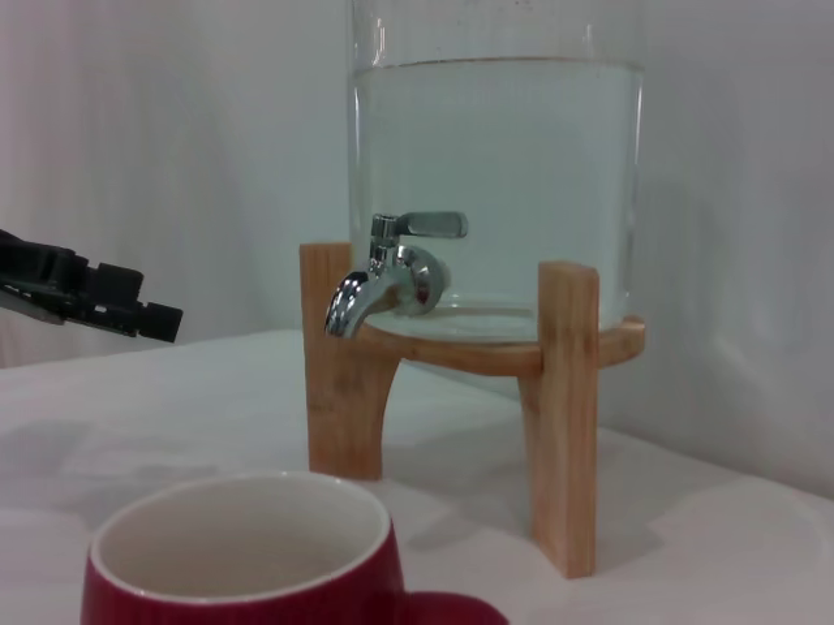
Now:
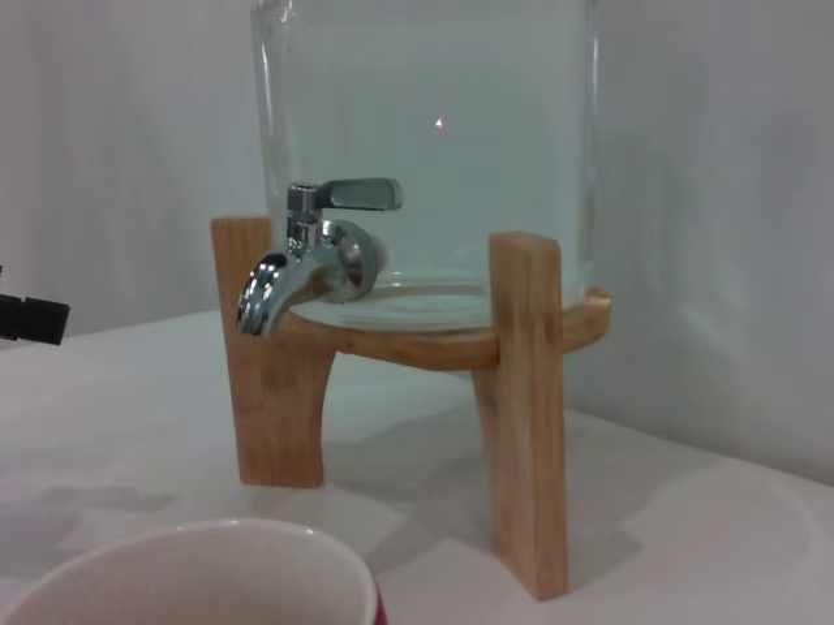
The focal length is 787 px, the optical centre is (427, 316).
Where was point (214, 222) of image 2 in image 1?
[302, 247]
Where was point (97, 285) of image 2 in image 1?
[172, 301]
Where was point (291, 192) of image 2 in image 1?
[375, 220]
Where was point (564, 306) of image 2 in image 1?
[602, 327]
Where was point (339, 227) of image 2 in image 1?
[412, 251]
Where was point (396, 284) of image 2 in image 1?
[454, 305]
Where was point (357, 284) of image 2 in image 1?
[424, 301]
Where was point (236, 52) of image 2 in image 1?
[315, 95]
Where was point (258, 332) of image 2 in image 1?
[341, 335]
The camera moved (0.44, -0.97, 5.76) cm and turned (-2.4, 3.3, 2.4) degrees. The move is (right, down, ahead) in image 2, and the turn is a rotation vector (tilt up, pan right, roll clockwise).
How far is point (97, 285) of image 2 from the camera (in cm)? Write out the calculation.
Same point in image 1: (172, 301)
Lens distortion: small
With the camera's turn undone = (172, 301) rotated by (2.4, -3.3, -2.4) degrees = (119, 279)
Disparity in x = 119 − 97 = 22 px
Pixels from centre = 119 − 427 = -308 px
Depth = (focal length × move right − pixels from centre × move ahead) ÷ disparity = (787 × 0.44 − (-308) × 5.76) ÷ 22 = (346.28 − (-1774.08)) ÷ 22 = 2120.36 ÷ 22 = 96.4 cm
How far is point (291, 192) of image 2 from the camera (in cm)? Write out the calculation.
Same point in image 1: (375, 220)
Lens distortion: small
With the camera's turn undone = (375, 220) rotated by (2.4, -3.3, -2.4) degrees = (324, 189)
Disparity in x = 324 − 291 = 33 px
Pixels from centre = 324 − 427 = -103 px
Depth = (focal length × move right − pixels from centre × move ahead) ÷ disparity = (787 × 0.44 − (-103) × 5.76) ÷ 33 = (346.28 − (-593.28)) ÷ 33 = 939.56 ÷ 33 = 28.5 cm
